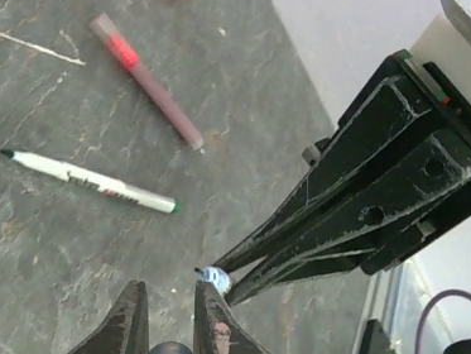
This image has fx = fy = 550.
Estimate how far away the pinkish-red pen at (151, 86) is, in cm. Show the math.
True size ≈ 11.8 cm
Opposite edges: (96, 18), (200, 147)
Size in pixels = √((200 - 96)² + (147 - 18)²) = 166 px
Depth = focal length × true size / size in pixels = 550 × 11.8 / 166 = 39.1 cm
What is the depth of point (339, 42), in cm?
65.1
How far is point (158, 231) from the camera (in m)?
0.365
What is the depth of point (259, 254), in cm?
26.0
